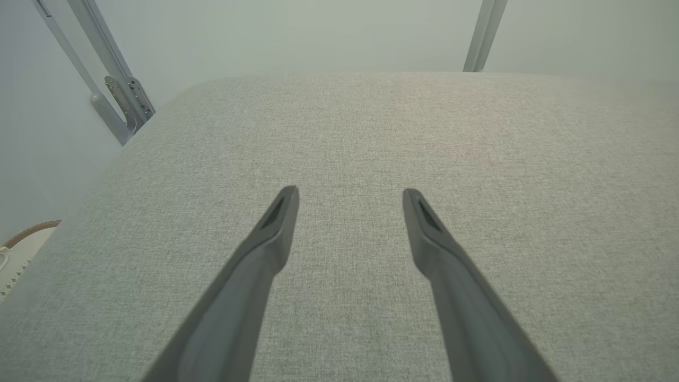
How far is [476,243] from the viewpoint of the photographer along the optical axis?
7.58 inches

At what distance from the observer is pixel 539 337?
154 mm

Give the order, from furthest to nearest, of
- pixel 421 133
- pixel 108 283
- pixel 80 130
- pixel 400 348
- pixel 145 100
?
pixel 145 100 → pixel 80 130 → pixel 421 133 → pixel 108 283 → pixel 400 348

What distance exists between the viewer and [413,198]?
0.317 feet

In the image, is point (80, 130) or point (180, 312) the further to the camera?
point (80, 130)

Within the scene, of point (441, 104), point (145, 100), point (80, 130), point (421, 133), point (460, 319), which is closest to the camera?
point (460, 319)

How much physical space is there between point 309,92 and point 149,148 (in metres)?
0.208

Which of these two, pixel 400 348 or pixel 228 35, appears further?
pixel 228 35

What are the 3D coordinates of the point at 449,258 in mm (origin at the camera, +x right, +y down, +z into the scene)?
(32, 22, 73)

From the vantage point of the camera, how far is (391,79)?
0.384m

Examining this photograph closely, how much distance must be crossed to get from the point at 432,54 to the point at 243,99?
1.726ft

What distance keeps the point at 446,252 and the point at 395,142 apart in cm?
20.7

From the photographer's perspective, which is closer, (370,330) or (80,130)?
(370,330)

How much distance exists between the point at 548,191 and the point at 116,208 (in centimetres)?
39.0

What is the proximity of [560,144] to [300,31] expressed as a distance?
582 millimetres

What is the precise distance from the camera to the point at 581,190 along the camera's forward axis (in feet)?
0.719

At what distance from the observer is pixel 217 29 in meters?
0.615

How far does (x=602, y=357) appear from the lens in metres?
0.145

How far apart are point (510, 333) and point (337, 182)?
0.187 m

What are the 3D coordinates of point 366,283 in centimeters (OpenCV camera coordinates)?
(1.9, 6.9, 17.7)

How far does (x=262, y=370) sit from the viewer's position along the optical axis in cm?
14.9

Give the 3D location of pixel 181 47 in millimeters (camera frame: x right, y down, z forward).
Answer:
(-401, -348, 644)

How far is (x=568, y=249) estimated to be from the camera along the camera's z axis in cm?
18.6
